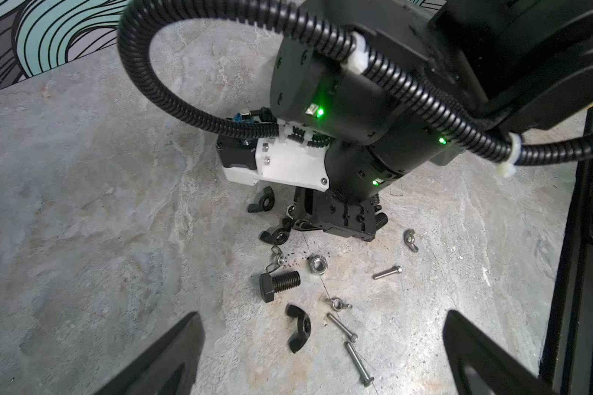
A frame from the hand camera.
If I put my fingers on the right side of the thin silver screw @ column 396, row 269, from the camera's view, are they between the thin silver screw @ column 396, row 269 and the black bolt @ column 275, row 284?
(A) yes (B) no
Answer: B
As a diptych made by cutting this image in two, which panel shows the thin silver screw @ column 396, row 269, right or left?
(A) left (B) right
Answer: B
